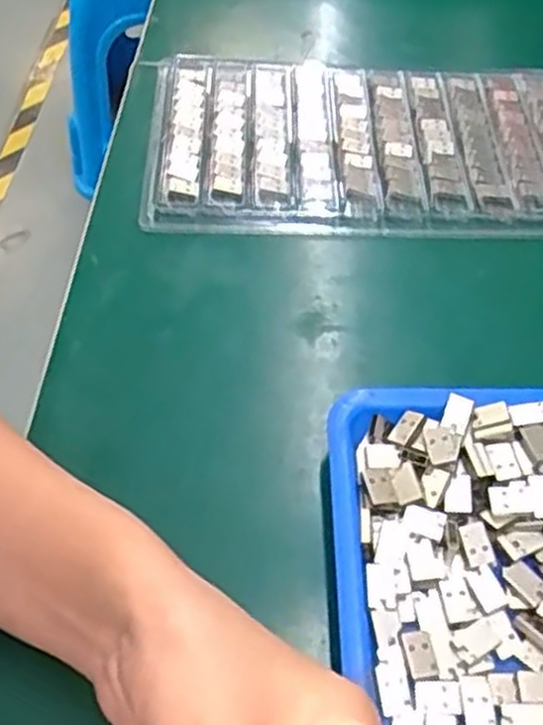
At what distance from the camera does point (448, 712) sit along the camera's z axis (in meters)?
0.320

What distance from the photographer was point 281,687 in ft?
0.813

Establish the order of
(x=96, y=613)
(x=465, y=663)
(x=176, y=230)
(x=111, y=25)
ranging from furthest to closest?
(x=111, y=25)
(x=176, y=230)
(x=465, y=663)
(x=96, y=613)

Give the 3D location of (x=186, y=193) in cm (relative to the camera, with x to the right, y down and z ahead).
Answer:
(-5.3, -10.6, 49.0)

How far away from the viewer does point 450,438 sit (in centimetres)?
36.7

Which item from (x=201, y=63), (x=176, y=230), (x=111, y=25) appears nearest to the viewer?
(x=176, y=230)

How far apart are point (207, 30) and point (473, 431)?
1.320 ft

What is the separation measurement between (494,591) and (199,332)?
200 millimetres

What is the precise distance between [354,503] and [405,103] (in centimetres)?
31.6

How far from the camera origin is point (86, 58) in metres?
1.412

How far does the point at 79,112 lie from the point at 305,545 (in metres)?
1.351

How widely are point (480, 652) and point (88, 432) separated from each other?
8.41 inches

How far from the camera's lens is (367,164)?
510 millimetres

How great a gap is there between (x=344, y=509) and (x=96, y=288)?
19.9 cm

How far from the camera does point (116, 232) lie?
47.4 centimetres

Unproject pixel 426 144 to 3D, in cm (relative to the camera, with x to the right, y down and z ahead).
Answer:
(10.5, -14.8, 52.1)

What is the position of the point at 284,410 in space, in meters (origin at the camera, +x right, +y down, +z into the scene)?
(0.007, 0.024, 0.409)

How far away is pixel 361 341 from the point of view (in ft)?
1.422

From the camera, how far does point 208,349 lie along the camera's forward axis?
0.429 meters

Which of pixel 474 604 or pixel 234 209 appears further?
pixel 234 209

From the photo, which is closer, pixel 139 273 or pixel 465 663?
pixel 465 663

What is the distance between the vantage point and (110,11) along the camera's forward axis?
50.10 inches
